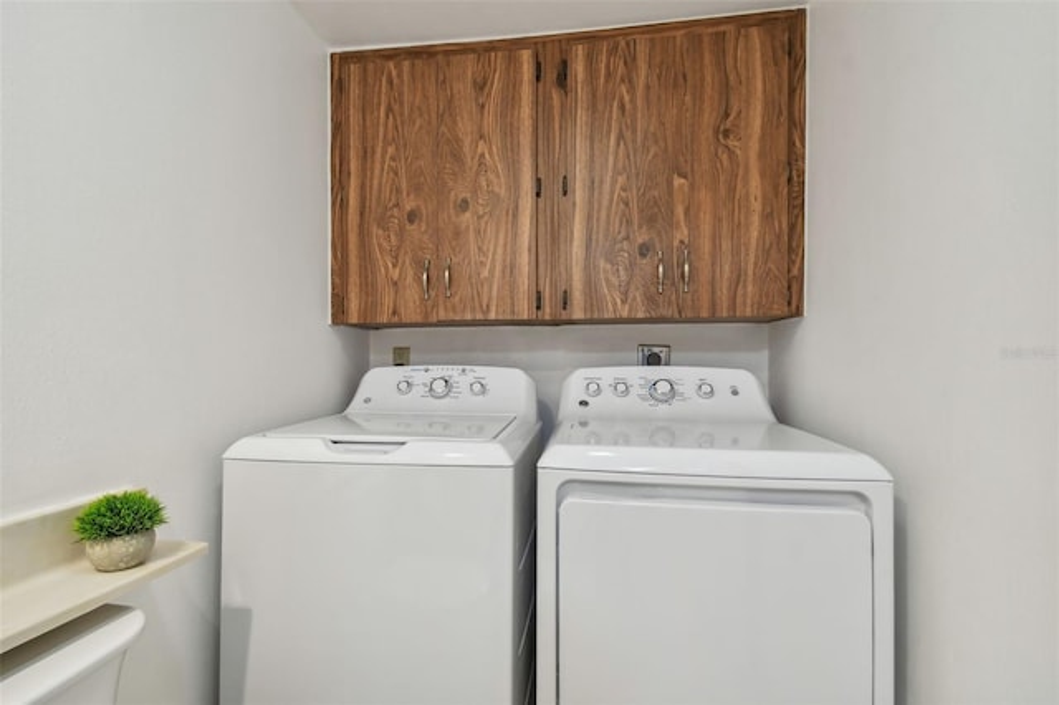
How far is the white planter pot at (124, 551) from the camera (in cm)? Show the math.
Edge pixels: (84, 554), (156, 541)
True size ≈ 11.8 cm
Size in the image = √((156 − 84)² + (554 − 541)²) = 73 px
Focal length ≈ 470 px
Depth = focal length × true size / size in the image = 470 × 11.8 / 73 = 76.0 cm
